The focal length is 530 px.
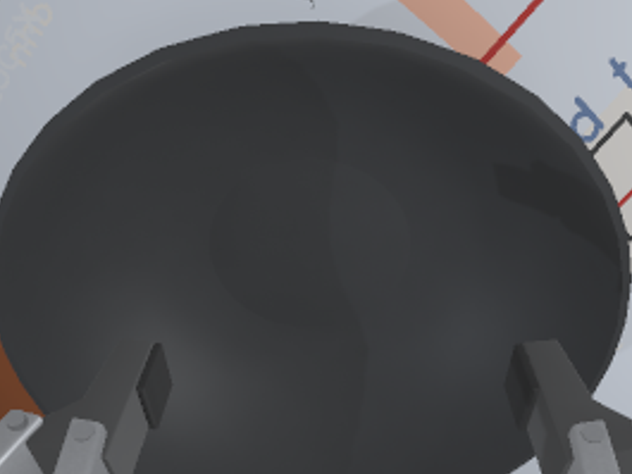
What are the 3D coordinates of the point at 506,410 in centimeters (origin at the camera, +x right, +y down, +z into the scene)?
(7.2, 6.8, 18.8)

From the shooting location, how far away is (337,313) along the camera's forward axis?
217 millimetres

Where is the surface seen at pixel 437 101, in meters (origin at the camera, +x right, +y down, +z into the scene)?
(0.035, -0.039, 0.147)

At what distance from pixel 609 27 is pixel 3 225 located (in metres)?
0.202

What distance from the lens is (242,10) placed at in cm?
15.8

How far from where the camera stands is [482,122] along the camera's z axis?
0.474ft

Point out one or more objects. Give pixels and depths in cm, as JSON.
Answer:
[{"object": "bowl", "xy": [311, 265], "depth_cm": 20.5}]

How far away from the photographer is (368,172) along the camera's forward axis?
18.4cm

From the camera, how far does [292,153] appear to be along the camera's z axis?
0.180m

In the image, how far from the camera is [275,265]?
0.205 m

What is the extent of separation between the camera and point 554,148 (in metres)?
0.127

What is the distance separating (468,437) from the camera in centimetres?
19.6
